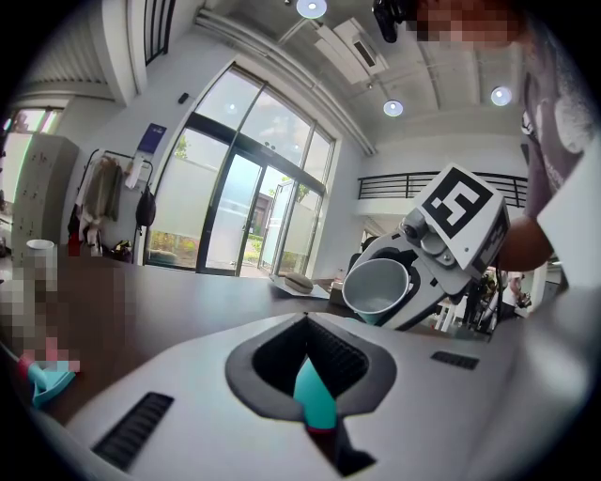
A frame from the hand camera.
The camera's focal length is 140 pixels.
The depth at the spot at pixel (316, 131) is 337 cm.
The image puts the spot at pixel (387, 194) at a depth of 364 cm.
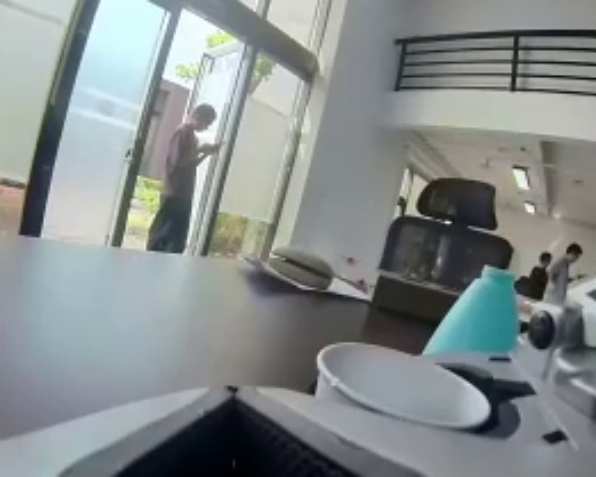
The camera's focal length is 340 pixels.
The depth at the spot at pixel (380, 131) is 441 cm.
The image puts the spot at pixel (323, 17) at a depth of 360 cm.
